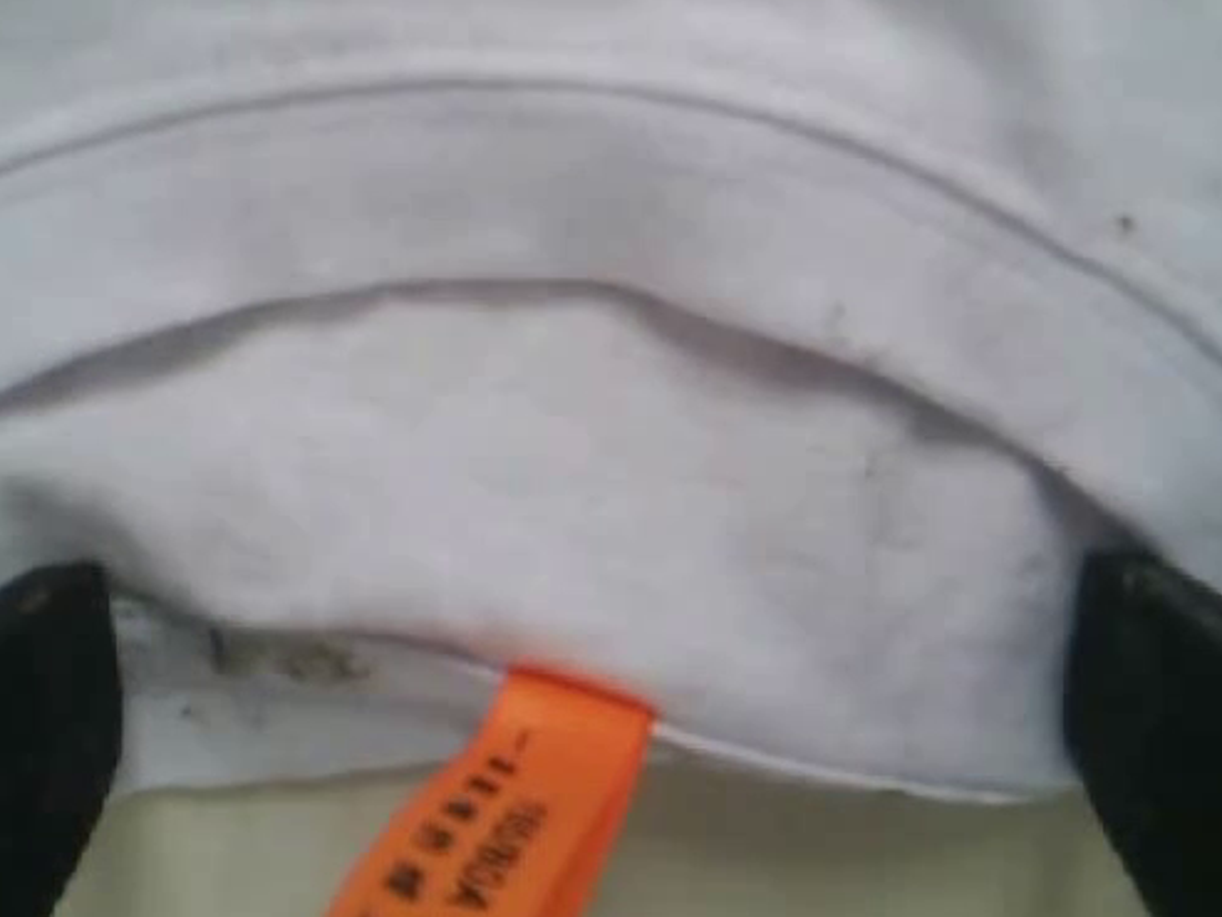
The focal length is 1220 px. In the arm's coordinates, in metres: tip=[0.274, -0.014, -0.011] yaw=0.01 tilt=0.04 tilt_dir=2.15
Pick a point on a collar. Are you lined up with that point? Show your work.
Collar: pixel (541, 192)
Where the gripper would land: (600, 646)
Gap right in the image ≈ -0.006 m
Gap up in the image ≈ 0.045 m
Image right, in the arm's axes = (cos(yaw), sin(yaw)) = (cos(0.01), sin(0.01)) = (1.000, 0.010)
Image up, in the arm's axes = (-sin(yaw), cos(yaw)) = (-0.010, 1.000)
Move = gap right * image right + gap up * image up = -0.006 * (1.000, 0.010) + 0.045 * (-0.010, 1.000) = (-0.006, 0.045) m
Target = tip + move = (0.274, -0.014) + (-0.006, 0.045) = (0.268, 0.031) m
Length of the move = sqrt((-0.006)^2 + 0.045^2) = 0.045 m
Lined up (within 0.02 m)? 0.045 >= 0.02, so no
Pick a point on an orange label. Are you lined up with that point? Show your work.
Orange label: pixel (501, 836)
Where the gripper would land: (600, 646)
Gap right in the image ≈ -0.007 m
Gap up in the image ≈ 0.001 m
Image right, in the arm's axes = (cos(yaw), sin(yaw)) = (cos(0.01), sin(0.01)) = (1.000, 0.010)
Image up, in the arm's axes = (-sin(yaw), cos(yaw)) = (-0.010, 1.000)
Move = gap right * image right + gap up * image up = -0.007 * (1.000, 0.010) + 0.001 * (-0.010, 1.000) = (-0.007, 0.001) m
Target = tip + move = (0.274, -0.014) + (-0.007, 0.001) = (0.267, -0.013) m
Length of the move = sqrt((-0.007)^2 + 0.001^2) = 0.007 m
Lined up (within 0.02 m)? 0.007 < 0.02, so yes
